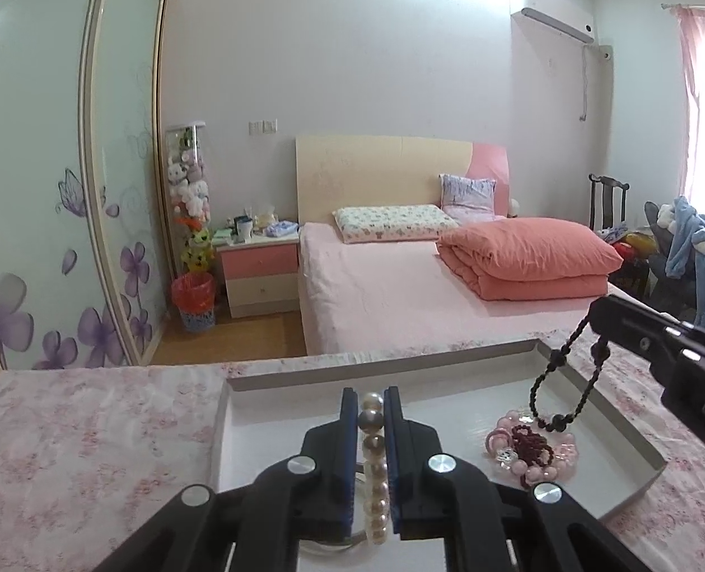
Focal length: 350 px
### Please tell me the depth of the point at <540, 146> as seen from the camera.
230 cm

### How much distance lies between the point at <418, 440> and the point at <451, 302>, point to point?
115 cm

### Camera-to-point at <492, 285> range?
118 cm

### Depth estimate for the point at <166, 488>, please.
20 cm

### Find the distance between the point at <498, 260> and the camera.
111 cm

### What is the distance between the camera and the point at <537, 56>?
200 cm

